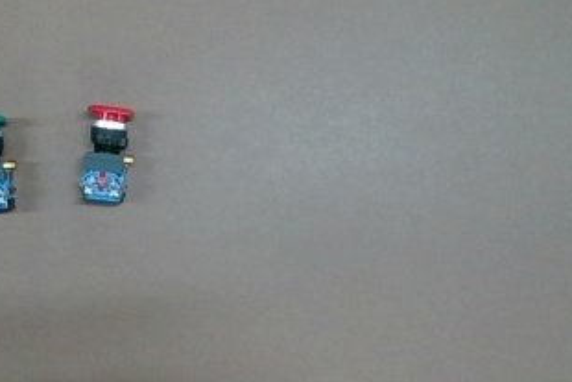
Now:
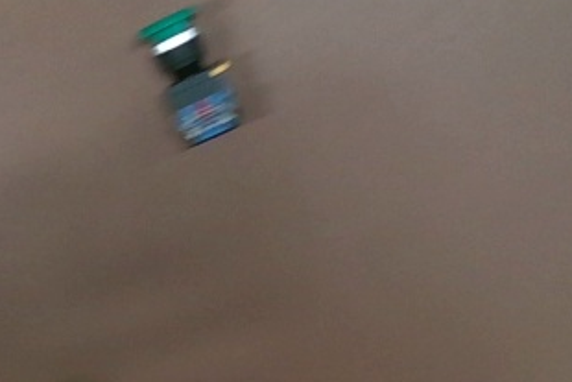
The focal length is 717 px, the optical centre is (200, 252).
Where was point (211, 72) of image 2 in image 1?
[0, 165]
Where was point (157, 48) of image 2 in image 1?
out of view
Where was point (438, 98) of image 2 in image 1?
[155, 240]
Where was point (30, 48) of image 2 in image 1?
out of view
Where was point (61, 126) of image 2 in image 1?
out of view
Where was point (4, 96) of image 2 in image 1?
out of view
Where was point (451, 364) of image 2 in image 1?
out of view
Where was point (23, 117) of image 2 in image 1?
out of view
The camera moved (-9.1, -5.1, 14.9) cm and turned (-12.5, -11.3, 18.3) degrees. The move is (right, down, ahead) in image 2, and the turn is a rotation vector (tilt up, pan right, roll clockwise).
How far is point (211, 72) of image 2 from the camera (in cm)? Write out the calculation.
In image 1: (0, 165)
Lens distortion: small
Without the rotation = (0, 165) rotated by (12.5, 11.3, -18.3) degrees = (97, 55)
Shift in x = 97 - 211 = -114 px
Pixels from centre = 97 - 200 = -103 px
Depth = (focal length × move right - pixels from centre × move ahead) / shift = (717 × (-9.1) - (-103) × 14.9) / (-114) = (-6524.7 - (-1534.7)) / (-114) = -4990 / (-114) = 43.8 cm
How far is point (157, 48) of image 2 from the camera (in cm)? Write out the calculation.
In image 1: out of view, so can't triangulate
Depth by eye ≈ 42.7 cm
